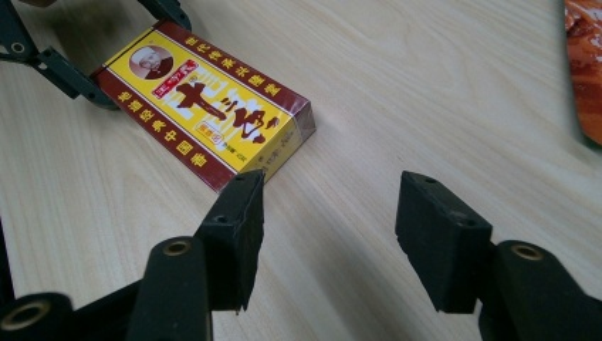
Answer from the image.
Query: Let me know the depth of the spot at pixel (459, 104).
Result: 15.6cm from the camera.
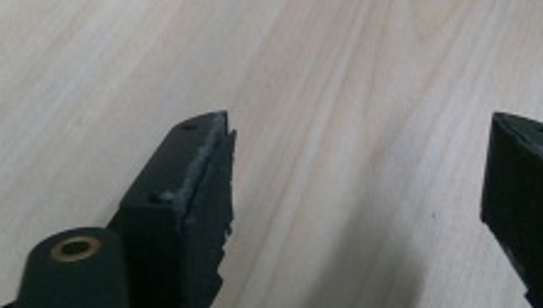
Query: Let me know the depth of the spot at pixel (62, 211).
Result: 12.0cm from the camera.
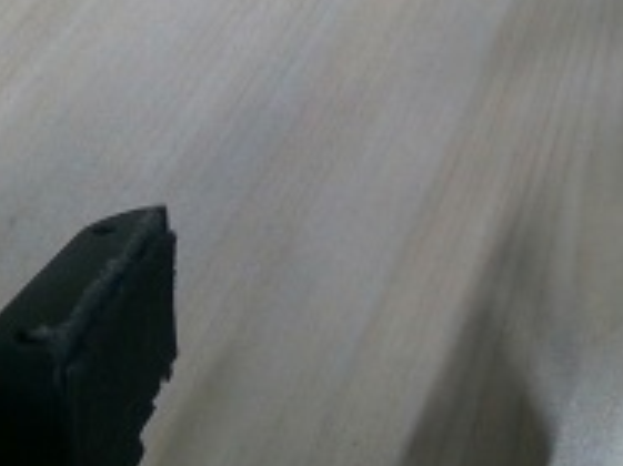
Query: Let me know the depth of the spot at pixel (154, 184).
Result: 13.6cm from the camera.
